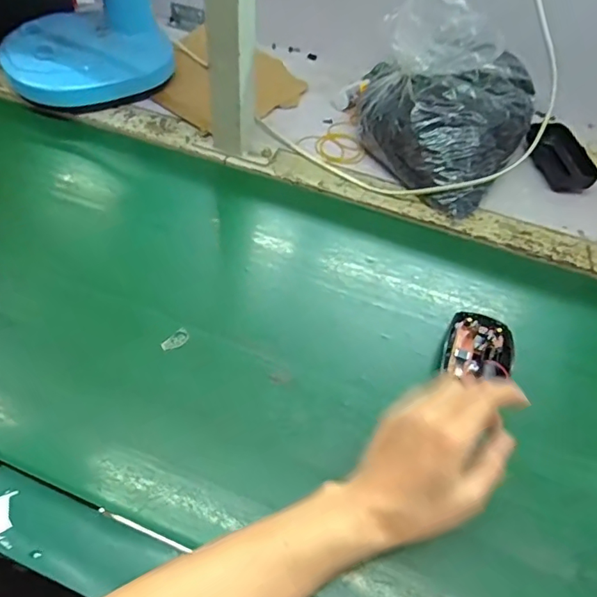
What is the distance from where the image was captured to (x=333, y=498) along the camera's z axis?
1.043 feet

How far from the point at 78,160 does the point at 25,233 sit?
12.8cm

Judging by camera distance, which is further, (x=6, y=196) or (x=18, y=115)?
(x=18, y=115)

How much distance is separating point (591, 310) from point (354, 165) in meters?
0.305

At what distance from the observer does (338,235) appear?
542 mm

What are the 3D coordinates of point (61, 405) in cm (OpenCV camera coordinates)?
(-20.4, 9.2, 40.8)

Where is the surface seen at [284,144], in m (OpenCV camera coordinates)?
(-0.019, -0.185, 0.632)

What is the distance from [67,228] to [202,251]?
0.482 feet

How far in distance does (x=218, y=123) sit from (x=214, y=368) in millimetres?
306

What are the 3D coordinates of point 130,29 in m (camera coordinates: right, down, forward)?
(-0.223, -0.353, 0.687)

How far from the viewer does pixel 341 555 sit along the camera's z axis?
0.972 feet

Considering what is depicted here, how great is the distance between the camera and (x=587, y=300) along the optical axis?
1.682 feet

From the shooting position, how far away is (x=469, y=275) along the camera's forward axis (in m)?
0.529

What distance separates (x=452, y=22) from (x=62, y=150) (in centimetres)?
46.0

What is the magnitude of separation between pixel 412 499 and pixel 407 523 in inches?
0.63

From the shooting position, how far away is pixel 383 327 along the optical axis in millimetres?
480

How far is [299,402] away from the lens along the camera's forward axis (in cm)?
42.2

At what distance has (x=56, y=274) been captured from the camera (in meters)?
0.482

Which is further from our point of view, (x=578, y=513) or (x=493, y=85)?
(x=493, y=85)

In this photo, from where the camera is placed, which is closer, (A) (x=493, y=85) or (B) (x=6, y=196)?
(B) (x=6, y=196)

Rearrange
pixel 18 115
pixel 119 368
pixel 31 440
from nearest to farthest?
1. pixel 31 440
2. pixel 119 368
3. pixel 18 115

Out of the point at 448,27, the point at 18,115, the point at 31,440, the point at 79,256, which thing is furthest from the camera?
the point at 18,115

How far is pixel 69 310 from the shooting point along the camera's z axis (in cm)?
46.2
